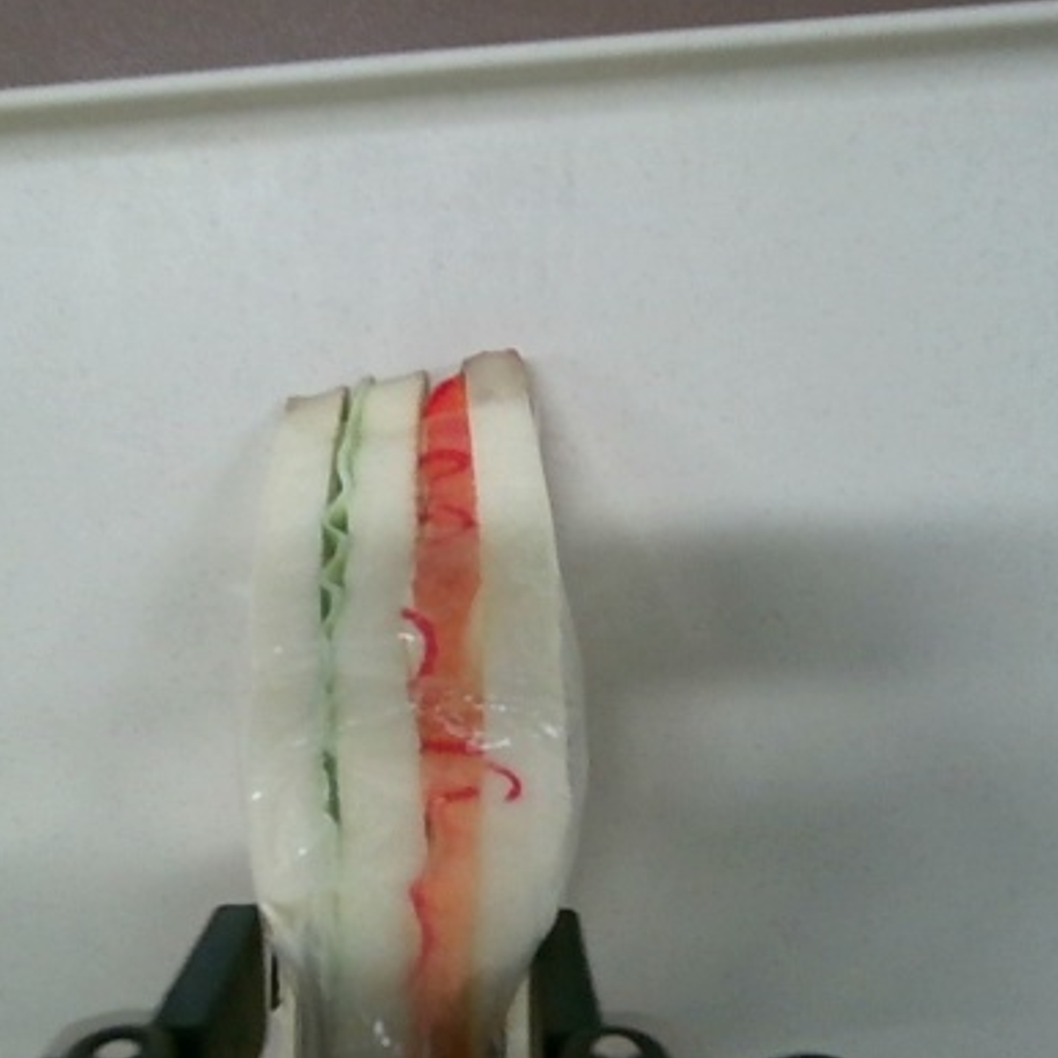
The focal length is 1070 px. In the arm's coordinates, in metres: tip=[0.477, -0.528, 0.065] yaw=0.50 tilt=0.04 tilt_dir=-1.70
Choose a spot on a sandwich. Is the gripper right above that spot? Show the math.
Sandwich: pixel (420, 744)
Where the gripper would land: (400, 960)
Offset right in the picture ≈ 0.005 m
Offset up in the picture ≈ 0.038 m
Picture right, in the arm's axes = (cos(yaw), sin(yaw)) = (cos(0.50), sin(0.50)) = (0.878, 0.479)
Picture up, in the arm's axes = (-sin(yaw), cos(yaw)) = (-0.479, 0.878)
Move = offset right × picture right + offset up × picture up = 0.005 × (0.878, 0.479) + 0.038 × (-0.479, 0.878) = (-0.014, 0.036) m
Goal = tip + move = (0.477, -0.528) + (-0.014, 0.036) = (0.463, -0.492) m
Length of the move = √((-0.014)² + 0.036²) = 0.039 m
Lined up (within 0.02 m)? 0.039 ≥ 0.02, so no
